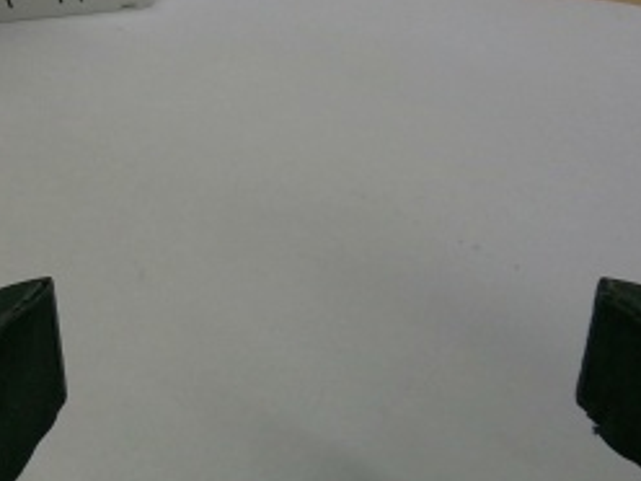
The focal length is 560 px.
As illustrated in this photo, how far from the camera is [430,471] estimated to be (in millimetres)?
145

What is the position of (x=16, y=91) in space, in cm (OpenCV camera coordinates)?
(-15.8, -7.8, 28.1)

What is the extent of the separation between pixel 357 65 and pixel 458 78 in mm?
51

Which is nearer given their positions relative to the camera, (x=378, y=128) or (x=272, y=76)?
(x=378, y=128)

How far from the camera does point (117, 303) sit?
0.18 m

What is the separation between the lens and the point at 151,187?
0.23 m

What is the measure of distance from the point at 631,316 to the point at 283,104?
8.29 inches

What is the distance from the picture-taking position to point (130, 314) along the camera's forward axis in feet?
0.59

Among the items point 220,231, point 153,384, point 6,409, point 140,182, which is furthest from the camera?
point 140,182

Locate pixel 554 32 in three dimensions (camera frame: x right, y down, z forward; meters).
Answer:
(0.126, -0.113, 0.321)

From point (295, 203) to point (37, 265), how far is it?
0.10m

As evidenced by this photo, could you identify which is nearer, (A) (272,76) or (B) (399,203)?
(B) (399,203)

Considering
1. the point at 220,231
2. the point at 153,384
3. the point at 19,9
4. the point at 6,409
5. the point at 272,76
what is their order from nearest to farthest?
1. the point at 6,409
2. the point at 153,384
3. the point at 220,231
4. the point at 272,76
5. the point at 19,9

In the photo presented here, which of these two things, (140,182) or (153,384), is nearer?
(153,384)

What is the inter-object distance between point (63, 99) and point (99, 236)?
110 millimetres

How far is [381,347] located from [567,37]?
232mm

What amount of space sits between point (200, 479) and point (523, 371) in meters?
0.10

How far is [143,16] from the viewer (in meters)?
0.34

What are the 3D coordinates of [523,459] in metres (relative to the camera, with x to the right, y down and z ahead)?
(0.052, 0.057, 0.149)

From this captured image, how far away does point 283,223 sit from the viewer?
0.692 feet

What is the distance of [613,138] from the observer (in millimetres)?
251

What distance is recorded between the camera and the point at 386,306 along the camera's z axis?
0.603ft

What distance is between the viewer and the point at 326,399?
15.9cm
